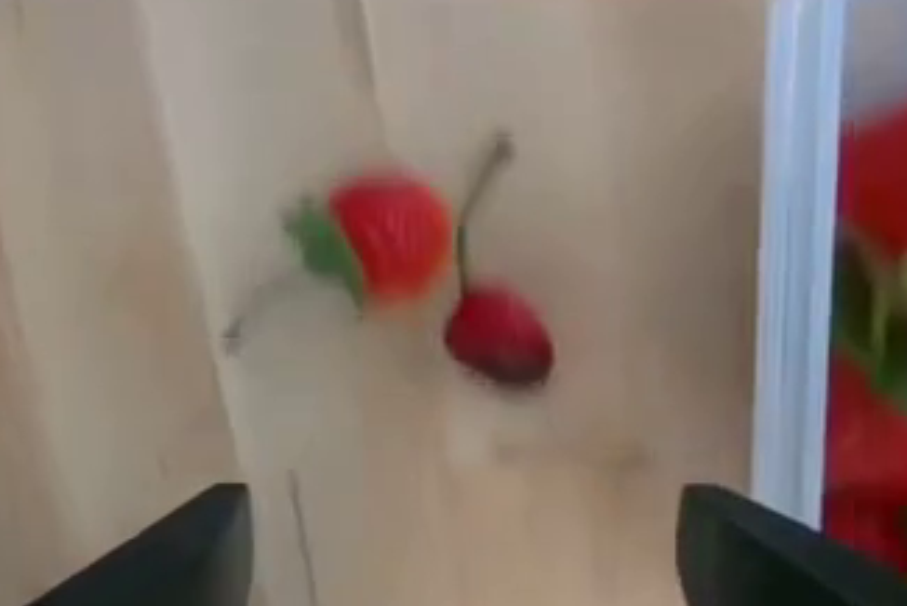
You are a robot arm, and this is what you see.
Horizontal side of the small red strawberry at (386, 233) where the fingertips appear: right
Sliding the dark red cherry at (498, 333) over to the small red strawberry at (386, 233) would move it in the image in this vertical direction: up.
